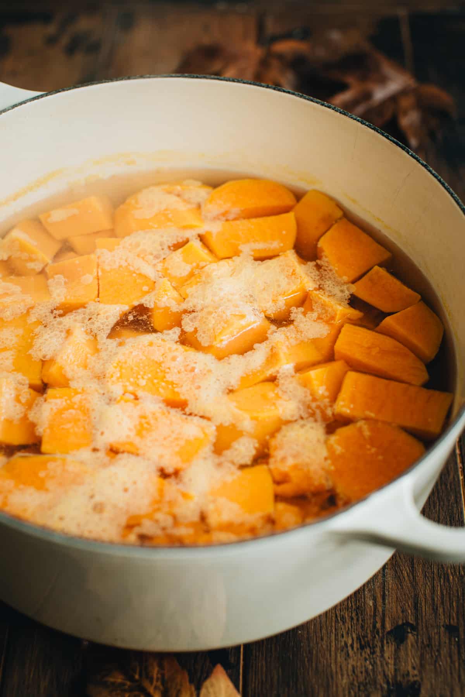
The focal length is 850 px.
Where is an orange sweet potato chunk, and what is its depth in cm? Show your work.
Pixel: (393, 404)
Endpoints: (339, 393), (446, 414)
Size in the image = √((446 − 339)² + (414 − 393)²) = 109 px
True size ≈ 5.2 cm
Depth = focal length × true size / size in the image = 850 × 5.2 / 109 = 40.6 cm
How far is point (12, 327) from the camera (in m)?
0.44
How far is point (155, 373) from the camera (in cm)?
41.7
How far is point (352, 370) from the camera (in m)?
0.42
